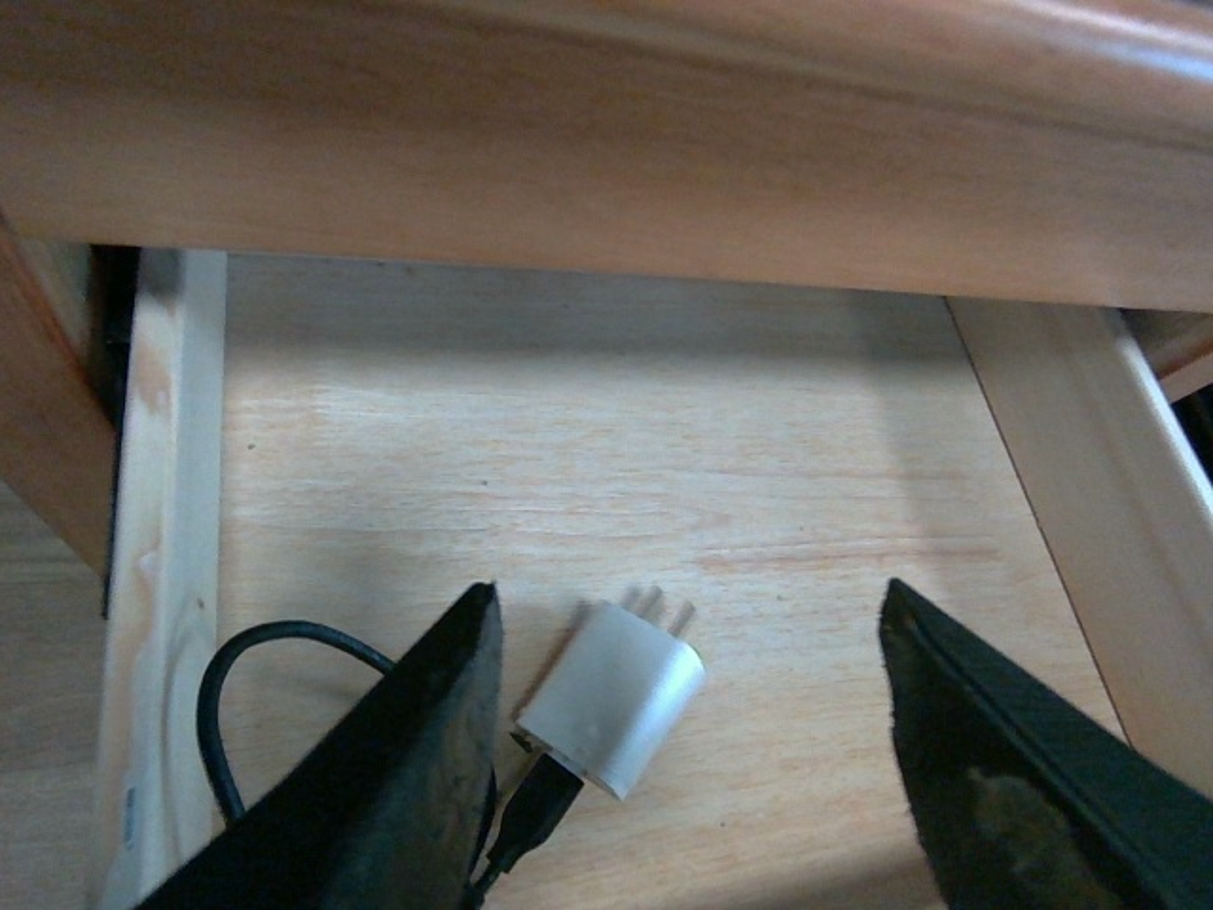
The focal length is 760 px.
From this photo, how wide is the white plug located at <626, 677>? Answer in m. 0.042 metres
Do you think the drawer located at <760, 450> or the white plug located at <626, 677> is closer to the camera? the white plug
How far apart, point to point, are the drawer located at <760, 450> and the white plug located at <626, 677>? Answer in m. 0.120 metres
